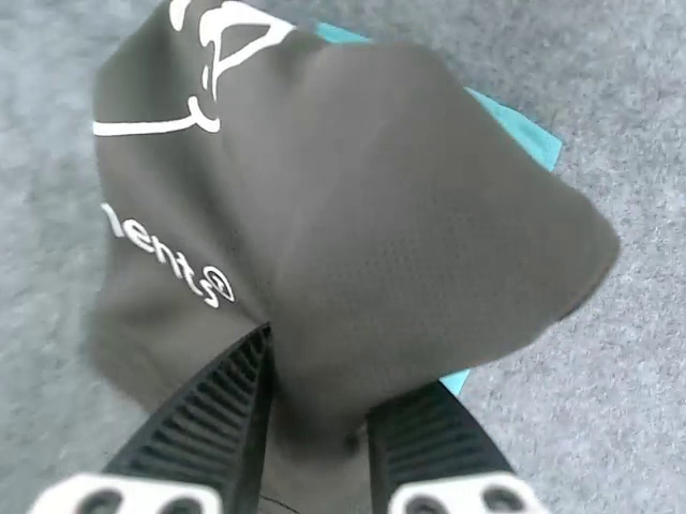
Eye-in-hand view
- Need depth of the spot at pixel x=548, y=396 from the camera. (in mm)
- 278 millimeters
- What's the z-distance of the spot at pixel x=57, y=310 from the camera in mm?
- 210 millimeters
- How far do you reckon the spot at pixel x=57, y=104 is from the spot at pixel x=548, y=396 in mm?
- 282 millimeters
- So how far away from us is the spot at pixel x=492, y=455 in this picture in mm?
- 85 millimeters
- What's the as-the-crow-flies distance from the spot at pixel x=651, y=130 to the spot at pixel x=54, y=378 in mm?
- 312 millimeters
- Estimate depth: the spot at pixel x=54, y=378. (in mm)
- 217 millimeters
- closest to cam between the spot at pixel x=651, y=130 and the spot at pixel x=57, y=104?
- The spot at pixel x=57, y=104
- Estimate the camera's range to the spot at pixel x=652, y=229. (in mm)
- 263 millimeters
